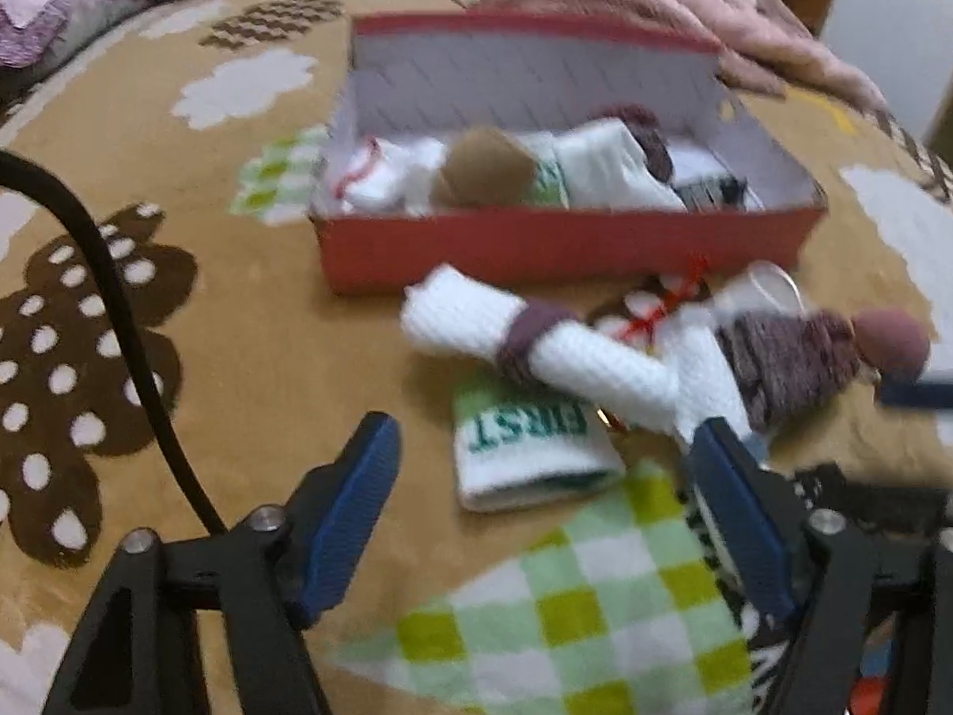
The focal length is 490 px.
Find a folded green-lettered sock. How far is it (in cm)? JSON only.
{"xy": [531, 440], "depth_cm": 15.8}
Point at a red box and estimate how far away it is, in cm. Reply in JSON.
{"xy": [564, 240], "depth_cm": 22.1}
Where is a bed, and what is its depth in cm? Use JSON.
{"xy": [263, 324], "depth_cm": 20.0}
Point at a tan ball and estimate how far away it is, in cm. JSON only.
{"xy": [483, 166], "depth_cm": 19.1}
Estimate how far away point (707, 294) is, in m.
0.252
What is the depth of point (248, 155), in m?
0.298
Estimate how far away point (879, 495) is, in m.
0.110
